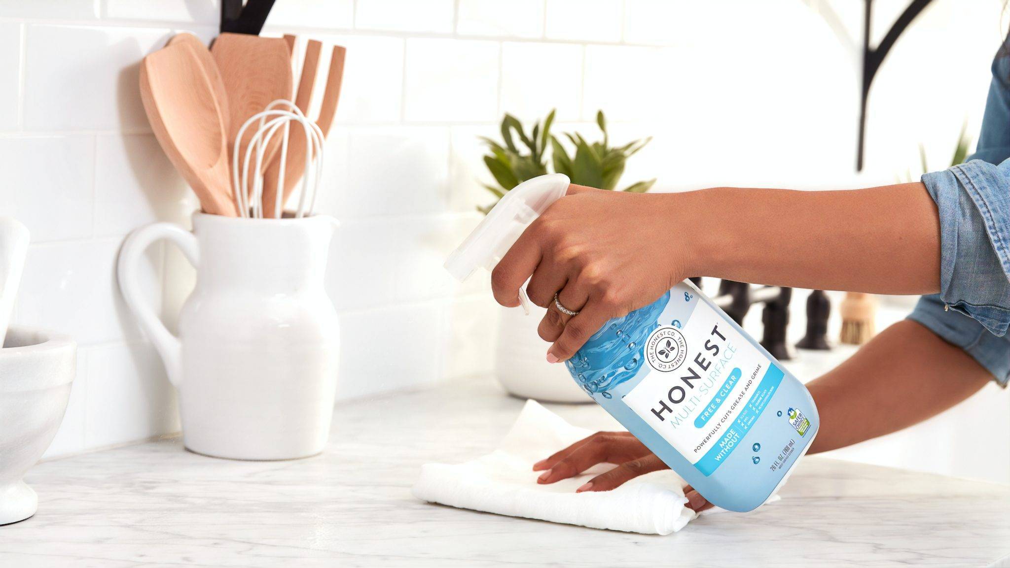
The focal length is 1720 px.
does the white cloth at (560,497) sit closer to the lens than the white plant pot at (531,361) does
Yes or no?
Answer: Yes
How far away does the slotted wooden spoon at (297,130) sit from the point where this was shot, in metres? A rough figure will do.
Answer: 1.37 m
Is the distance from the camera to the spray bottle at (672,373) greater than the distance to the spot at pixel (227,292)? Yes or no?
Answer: No
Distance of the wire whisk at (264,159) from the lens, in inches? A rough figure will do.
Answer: 53 in
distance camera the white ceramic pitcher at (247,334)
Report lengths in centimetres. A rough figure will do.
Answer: 129 cm
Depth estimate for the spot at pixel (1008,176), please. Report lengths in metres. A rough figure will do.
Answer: 1.09 m
